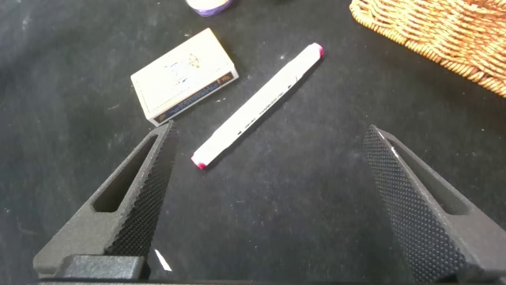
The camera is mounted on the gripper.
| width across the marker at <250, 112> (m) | 0.017 |
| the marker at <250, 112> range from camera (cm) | 22.0 |
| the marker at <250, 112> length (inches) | 5.9 |
